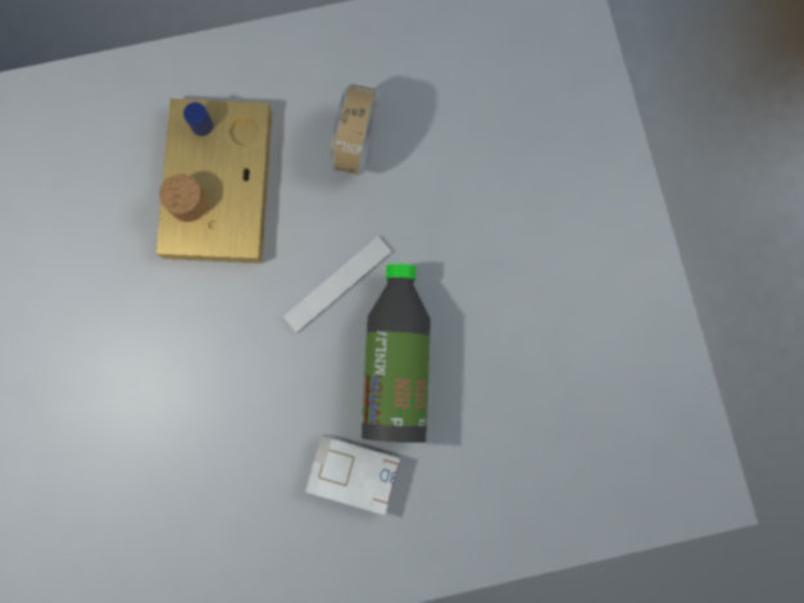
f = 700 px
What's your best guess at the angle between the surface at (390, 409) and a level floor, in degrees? 11°
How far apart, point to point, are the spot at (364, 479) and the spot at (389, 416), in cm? 7cm
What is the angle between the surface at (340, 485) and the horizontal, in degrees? 0°
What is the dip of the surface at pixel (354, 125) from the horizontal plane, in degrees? 15°
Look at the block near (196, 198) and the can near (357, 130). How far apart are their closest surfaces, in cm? 7cm
